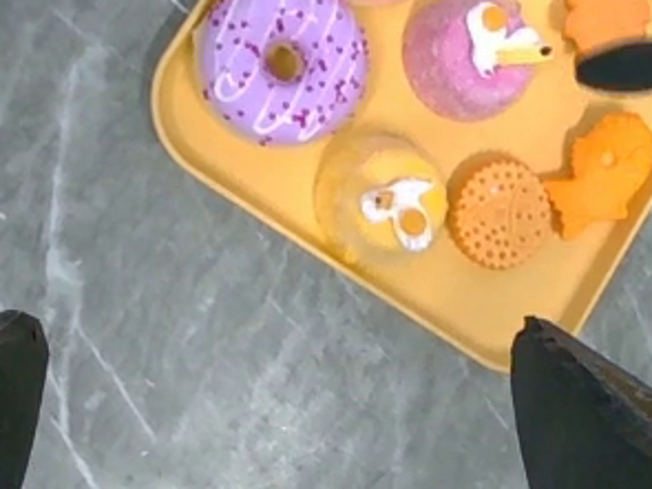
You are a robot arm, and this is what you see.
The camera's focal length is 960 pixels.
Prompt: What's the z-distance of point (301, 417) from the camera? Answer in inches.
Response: 16.5 inches or so.

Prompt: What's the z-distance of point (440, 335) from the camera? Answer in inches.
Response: 16.5 inches or so.

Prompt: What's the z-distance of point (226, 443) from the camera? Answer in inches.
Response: 16.1 inches or so.

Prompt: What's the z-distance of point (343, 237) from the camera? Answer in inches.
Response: 15.5 inches or so.

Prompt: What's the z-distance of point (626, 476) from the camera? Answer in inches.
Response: 3.7 inches or so.

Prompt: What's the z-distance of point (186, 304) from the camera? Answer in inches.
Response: 15.7 inches or so.

